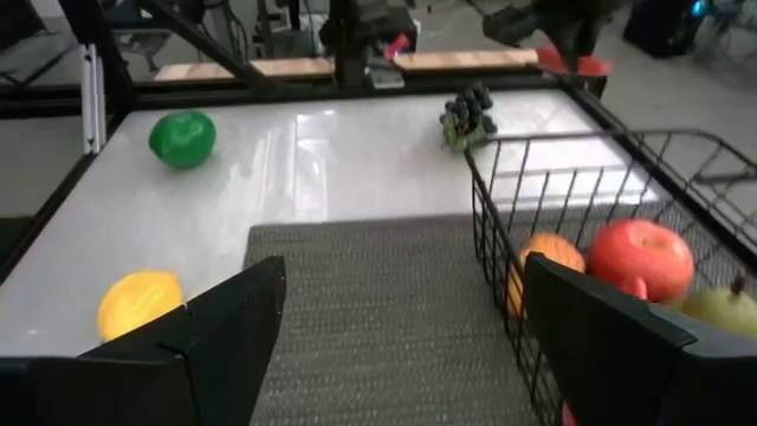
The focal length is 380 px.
**Question:** Which vertical edge of the frame is not the closest one to the greenish fruit at x=182, y=135, left or right?
**Answer:** Right.

**Question:** Pulling the green pear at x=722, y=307 toward the side edge of the photo it's closest to: left or right?
**Answer:** Right.

**Question:** Which has less clearance from the photo's top edge, the green pear or the greenish fruit at x=182, y=135?
**Answer:** The greenish fruit.

**Question:** From the wrist camera's view, on which side of the gripper, right or left, could another object sit without sharing the greenish fruit at x=182, y=135's side?
**Answer:** Right.

**Question:** Suppose the gripper picks items starting from the bottom of the frame and working up. Which of the greenish fruit at x=182, y=135 or the green pear does it pick second?
**Answer:** The greenish fruit.

